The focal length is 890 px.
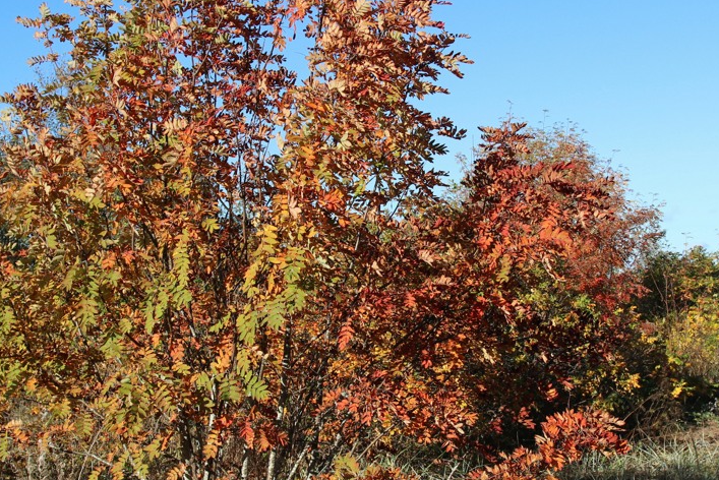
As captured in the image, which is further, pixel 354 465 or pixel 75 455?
pixel 75 455

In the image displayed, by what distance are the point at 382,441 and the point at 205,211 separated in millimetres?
1232

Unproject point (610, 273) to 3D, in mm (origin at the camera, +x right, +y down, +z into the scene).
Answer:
(2577, 339, 8942)

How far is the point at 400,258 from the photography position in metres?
3.42

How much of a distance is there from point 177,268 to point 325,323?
68cm

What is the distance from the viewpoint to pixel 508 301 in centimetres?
369

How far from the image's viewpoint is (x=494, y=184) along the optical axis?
3.64 m

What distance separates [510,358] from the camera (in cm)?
516

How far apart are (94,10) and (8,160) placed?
95 centimetres

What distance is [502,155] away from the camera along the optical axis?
12.2 ft

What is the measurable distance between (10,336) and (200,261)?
78cm

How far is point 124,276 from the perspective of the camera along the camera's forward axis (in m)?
3.49

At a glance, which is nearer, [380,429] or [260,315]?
[260,315]

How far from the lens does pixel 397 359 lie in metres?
3.62

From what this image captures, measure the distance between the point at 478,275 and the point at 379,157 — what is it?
0.68 metres

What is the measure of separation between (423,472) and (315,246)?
3098 mm

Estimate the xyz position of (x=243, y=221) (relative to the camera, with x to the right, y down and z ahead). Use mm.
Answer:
(-487, -78, 3775)

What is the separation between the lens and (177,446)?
3.98 m

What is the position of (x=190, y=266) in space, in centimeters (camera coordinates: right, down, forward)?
(-67, 11, 359)

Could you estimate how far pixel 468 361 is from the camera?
4.26 metres

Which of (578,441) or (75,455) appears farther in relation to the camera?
(75,455)
